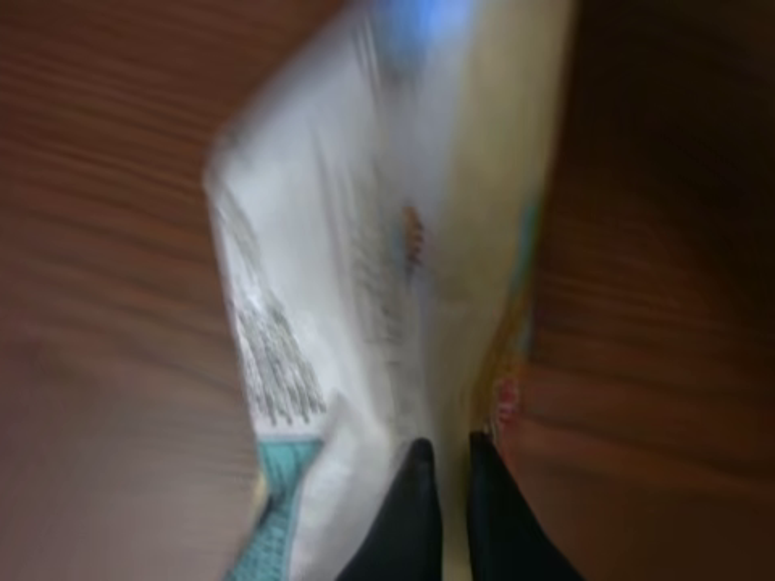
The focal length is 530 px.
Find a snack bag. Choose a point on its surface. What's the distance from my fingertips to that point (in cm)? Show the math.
Where the fingertips would meet: pixel (435, 480), depth ≈ 9.5 cm
Snack bag: pixel (378, 171), depth ≈ 20.3 cm
Ahead = object depth - fingertip depth = 20.3 - 9.5 = 10.8 cm
Right of the fingertips ≈ -2.2 cm
Down from the fingertips ≈ -8.0 cm
Straight-line distance = sqrt(ahead^2 + right^2 + down^2) = sqrt(10.8^2 + (-2.2)^2 + (-8.0)^2) = 13.6 cm
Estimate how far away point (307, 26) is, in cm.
21.4
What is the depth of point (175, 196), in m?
0.21
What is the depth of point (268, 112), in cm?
21.3
